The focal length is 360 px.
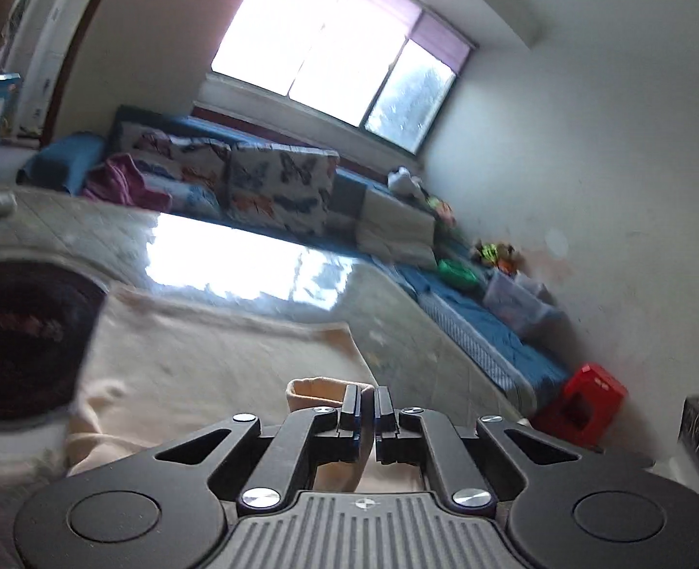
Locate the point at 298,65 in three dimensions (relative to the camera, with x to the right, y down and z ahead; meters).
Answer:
(-0.395, -1.639, 2.330)

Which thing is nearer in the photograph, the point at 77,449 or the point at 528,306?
the point at 77,449

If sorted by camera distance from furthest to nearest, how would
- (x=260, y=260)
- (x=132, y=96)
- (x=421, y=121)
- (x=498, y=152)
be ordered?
(x=421, y=121) → (x=498, y=152) → (x=132, y=96) → (x=260, y=260)

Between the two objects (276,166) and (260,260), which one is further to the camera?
(276,166)

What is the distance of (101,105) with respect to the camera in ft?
4.42

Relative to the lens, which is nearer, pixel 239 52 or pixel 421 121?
pixel 239 52

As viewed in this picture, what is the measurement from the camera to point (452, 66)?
106.84 inches

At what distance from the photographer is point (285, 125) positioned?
2447 mm

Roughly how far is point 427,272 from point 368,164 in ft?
3.89

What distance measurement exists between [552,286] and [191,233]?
2.09m

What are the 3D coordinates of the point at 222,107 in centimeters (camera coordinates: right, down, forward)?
(-88.3, -122.3, 217.4)

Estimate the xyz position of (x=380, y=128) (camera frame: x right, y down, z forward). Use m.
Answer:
(0.253, -1.333, 2.882)

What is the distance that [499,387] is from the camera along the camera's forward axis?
137.8 cm

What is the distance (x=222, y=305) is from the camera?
41.0 centimetres

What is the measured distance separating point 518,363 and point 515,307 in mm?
480

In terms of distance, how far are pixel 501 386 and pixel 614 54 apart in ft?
7.82

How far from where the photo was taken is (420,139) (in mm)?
3084

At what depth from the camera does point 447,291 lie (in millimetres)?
2018

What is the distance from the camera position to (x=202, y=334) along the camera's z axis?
33.6 cm

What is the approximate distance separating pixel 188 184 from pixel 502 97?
2.38 metres

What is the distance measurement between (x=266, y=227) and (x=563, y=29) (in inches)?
105.68

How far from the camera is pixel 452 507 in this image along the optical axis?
0.189 ft

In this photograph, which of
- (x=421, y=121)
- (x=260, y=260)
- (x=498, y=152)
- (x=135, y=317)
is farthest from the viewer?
(x=421, y=121)
